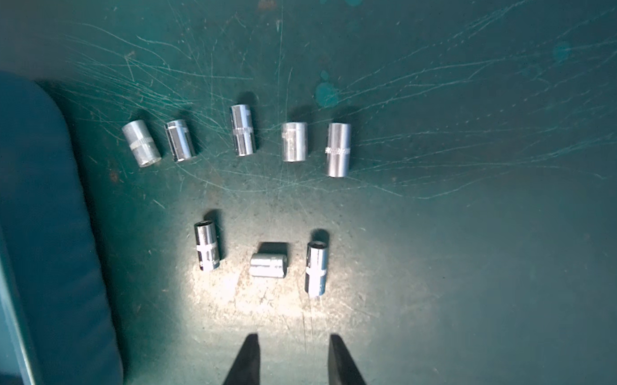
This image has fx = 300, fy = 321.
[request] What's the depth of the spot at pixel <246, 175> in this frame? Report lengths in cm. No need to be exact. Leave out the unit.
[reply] 17
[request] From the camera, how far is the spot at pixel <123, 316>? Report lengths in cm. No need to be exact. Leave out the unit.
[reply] 19
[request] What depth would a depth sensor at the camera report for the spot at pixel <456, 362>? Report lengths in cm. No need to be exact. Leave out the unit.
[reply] 17
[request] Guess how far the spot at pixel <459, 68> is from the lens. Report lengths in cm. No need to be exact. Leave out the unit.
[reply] 15
